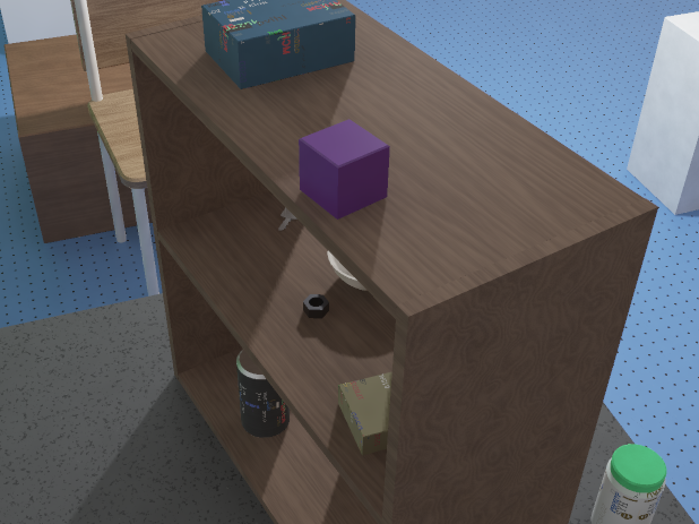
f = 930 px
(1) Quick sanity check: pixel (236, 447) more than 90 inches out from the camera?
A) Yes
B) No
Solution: B
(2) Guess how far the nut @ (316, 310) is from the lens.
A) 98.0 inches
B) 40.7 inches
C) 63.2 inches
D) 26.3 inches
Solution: B
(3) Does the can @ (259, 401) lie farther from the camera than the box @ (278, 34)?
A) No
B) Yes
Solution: B
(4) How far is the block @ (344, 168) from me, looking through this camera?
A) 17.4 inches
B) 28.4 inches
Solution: B
